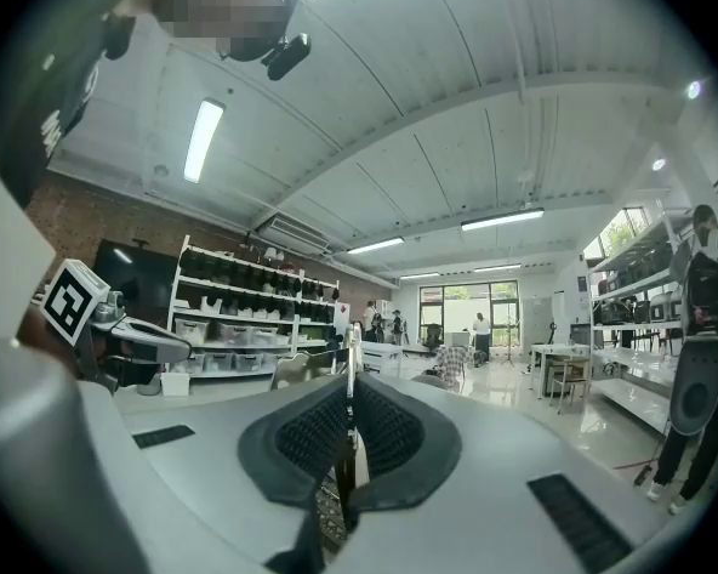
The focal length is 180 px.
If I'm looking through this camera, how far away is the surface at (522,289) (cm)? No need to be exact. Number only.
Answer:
415
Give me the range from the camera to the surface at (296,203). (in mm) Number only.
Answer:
2780
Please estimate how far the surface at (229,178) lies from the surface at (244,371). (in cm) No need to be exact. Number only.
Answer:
288
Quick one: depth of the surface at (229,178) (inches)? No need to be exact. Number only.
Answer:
81
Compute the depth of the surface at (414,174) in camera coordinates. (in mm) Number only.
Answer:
2019
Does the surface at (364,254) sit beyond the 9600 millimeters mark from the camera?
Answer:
no
